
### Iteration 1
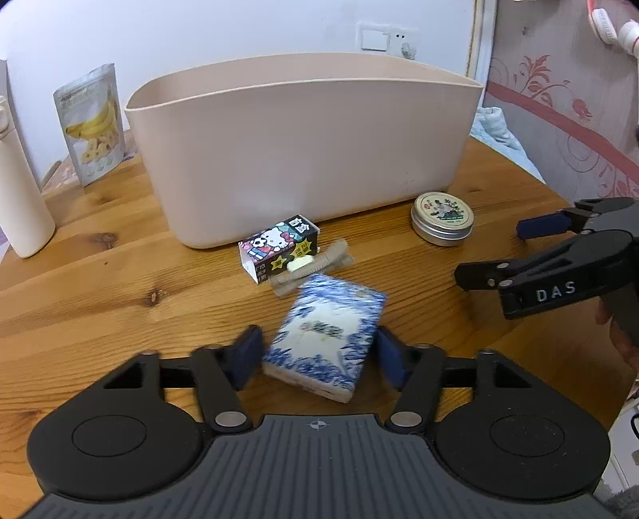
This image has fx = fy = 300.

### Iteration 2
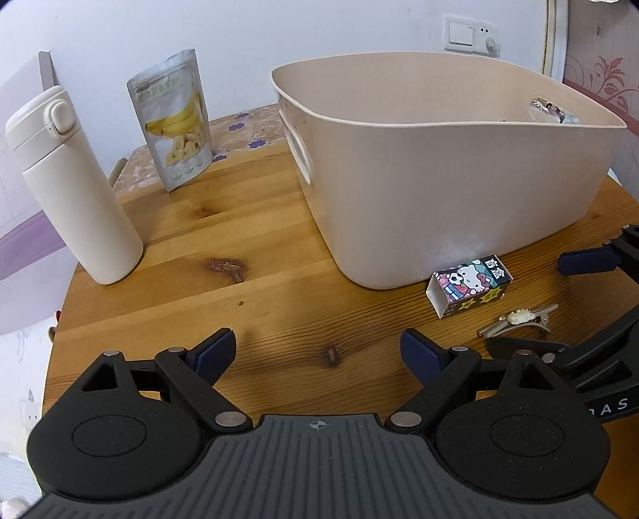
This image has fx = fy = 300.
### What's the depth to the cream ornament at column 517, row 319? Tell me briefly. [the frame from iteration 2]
Depth: 15.8 cm.


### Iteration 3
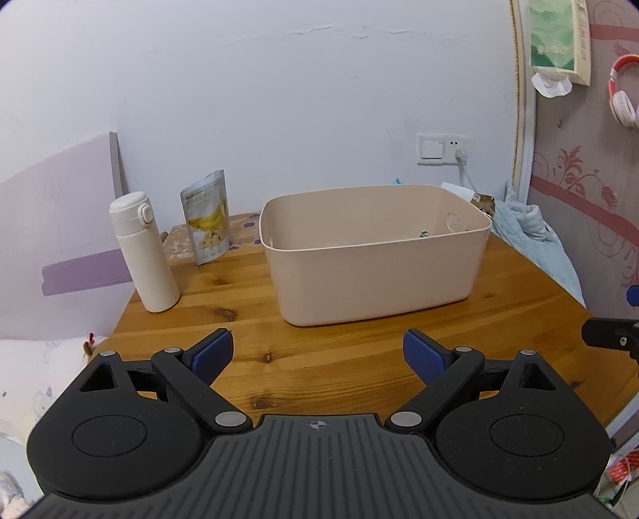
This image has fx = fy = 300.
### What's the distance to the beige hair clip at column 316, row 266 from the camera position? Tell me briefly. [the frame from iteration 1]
I'd say 19.6 cm.

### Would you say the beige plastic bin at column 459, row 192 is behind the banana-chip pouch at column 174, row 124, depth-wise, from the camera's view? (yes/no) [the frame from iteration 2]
No

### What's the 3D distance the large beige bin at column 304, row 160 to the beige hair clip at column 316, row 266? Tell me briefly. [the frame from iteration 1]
Somewhere around 6.9 cm.

